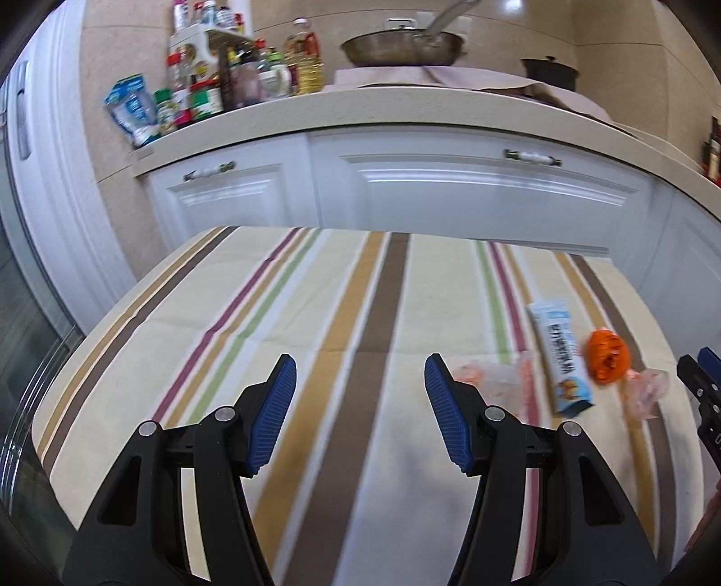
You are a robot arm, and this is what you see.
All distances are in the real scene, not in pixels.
The spot at [517, 395] and the spot at [244, 199] are 0.522 metres apart.
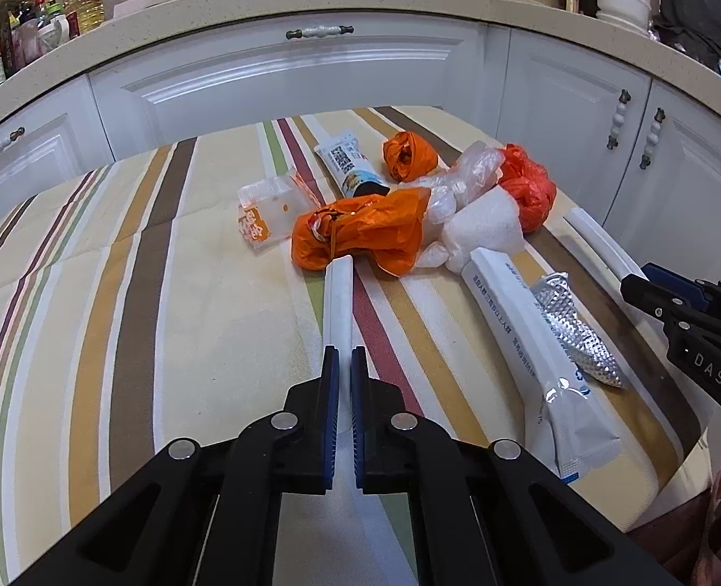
The spot at [469, 344] and the spot at [498, 160] are 0.117 metres apart.
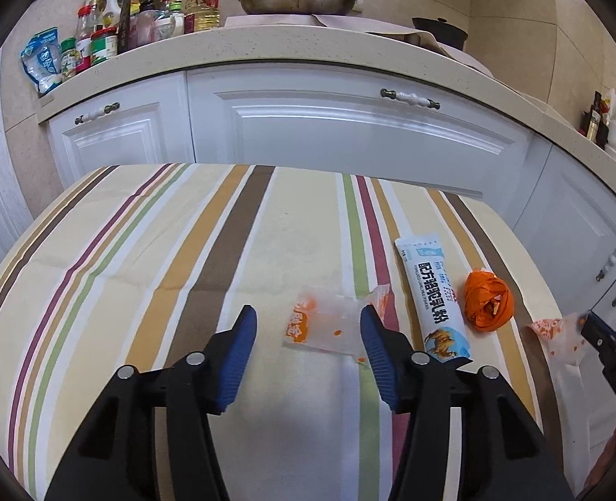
The spot at [127, 262] and the spot at [337, 218] are 0.219 metres apart.
